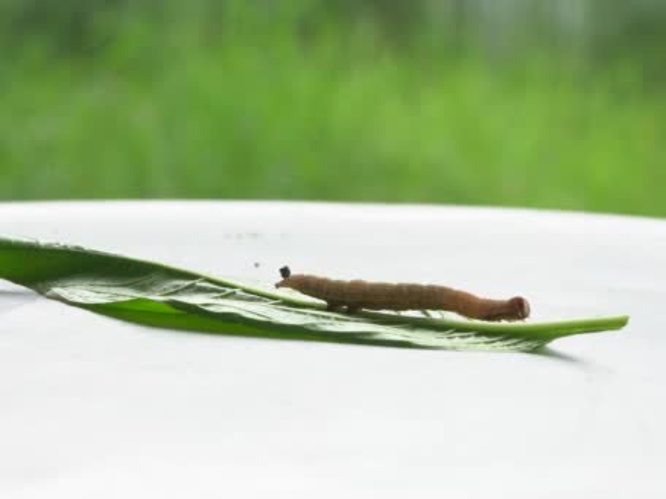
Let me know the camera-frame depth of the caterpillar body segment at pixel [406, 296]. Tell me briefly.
I'd say 0.289 metres.

